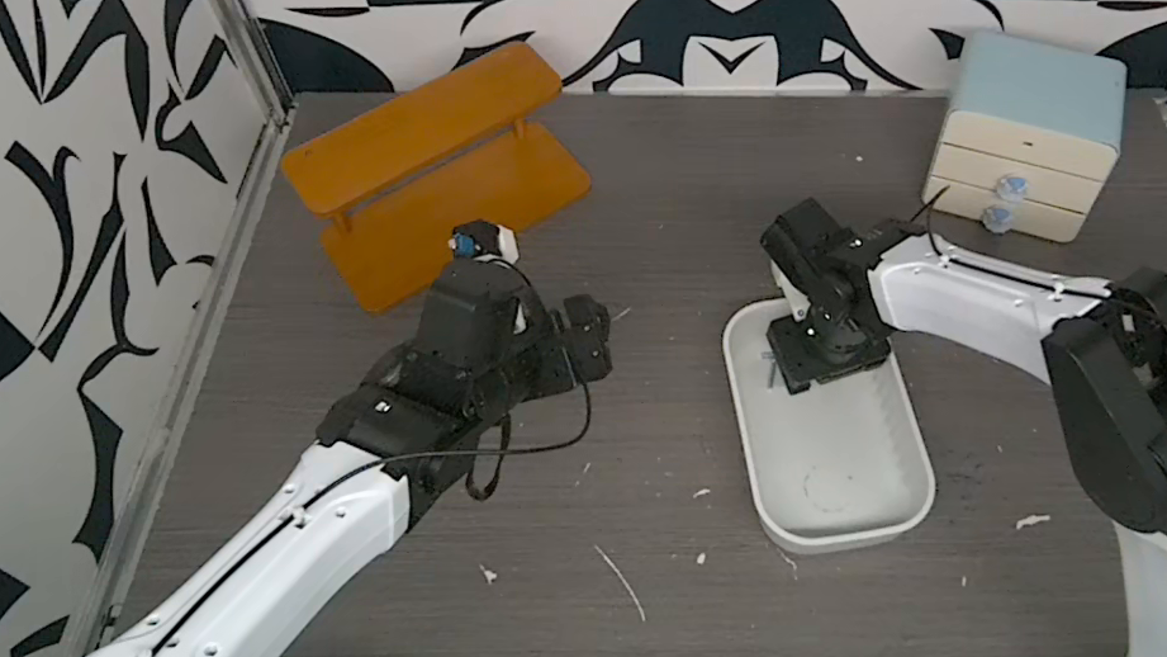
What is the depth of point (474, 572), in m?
0.854
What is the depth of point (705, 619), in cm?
83.4
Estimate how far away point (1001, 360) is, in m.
0.627
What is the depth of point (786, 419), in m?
0.922
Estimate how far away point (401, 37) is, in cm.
118.8
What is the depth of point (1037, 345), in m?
0.549
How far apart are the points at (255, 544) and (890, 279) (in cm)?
43.7
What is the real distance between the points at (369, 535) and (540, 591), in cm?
34.5
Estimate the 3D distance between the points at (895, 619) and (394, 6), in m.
0.856
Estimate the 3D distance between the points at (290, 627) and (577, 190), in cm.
67.5
